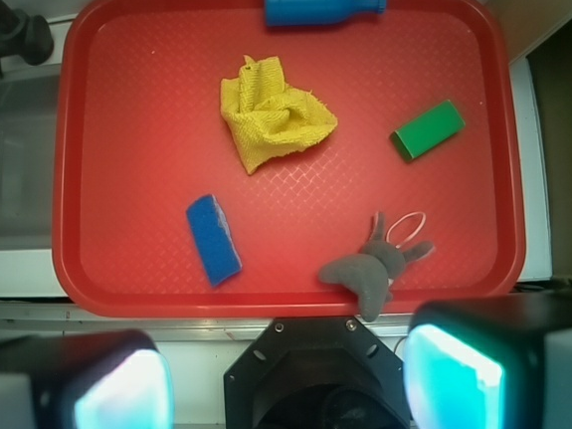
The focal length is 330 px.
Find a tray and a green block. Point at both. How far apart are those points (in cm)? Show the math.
Tray: at (138, 140), depth ≈ 29.9 cm
Green block: at (427, 130), depth ≈ 28.6 cm
Offset across the image ≈ 26.2 cm
Depth offset = 29.9 - 28.6 = 1.3 cm
Distance = √(offset across the image² + depth offset²) = √(26.2² + 1.3²) = 26.2 cm
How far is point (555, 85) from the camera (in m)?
0.284
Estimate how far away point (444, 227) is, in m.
0.291
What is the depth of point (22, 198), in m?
0.314
